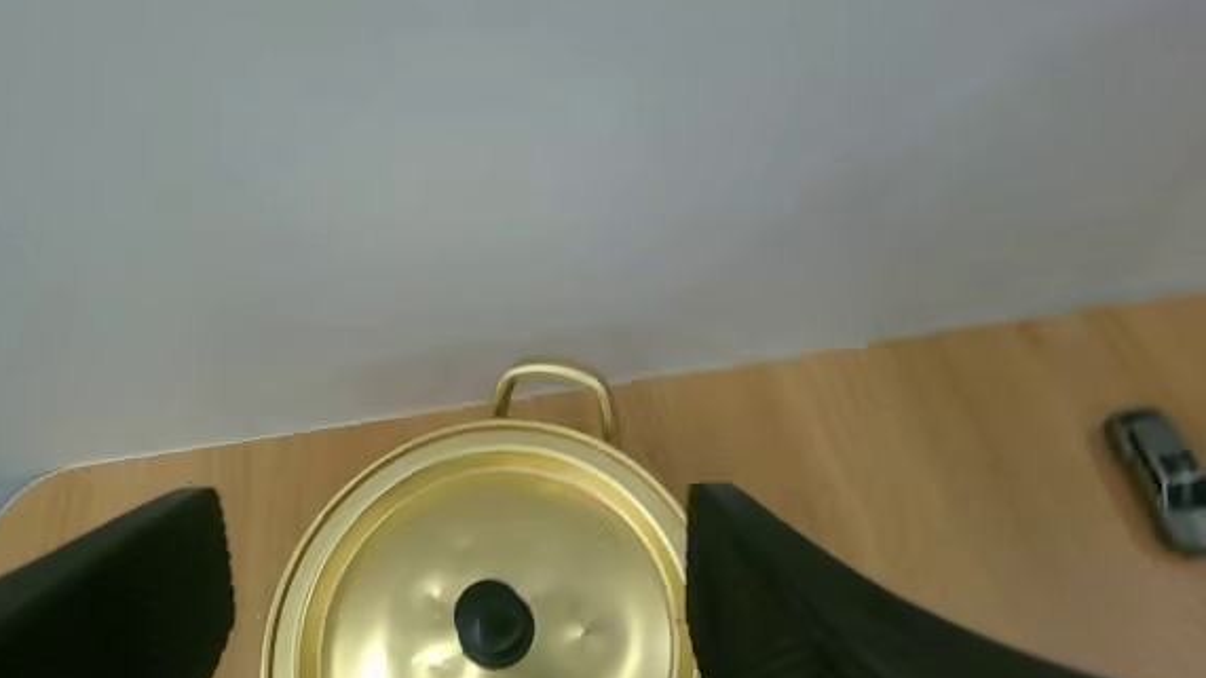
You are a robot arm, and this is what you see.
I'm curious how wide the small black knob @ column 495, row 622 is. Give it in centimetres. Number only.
3.1
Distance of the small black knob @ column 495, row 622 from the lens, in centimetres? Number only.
28.0
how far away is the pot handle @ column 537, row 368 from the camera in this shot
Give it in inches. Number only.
13.4
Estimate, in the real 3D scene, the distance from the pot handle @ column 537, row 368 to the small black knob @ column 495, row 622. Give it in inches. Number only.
4.0
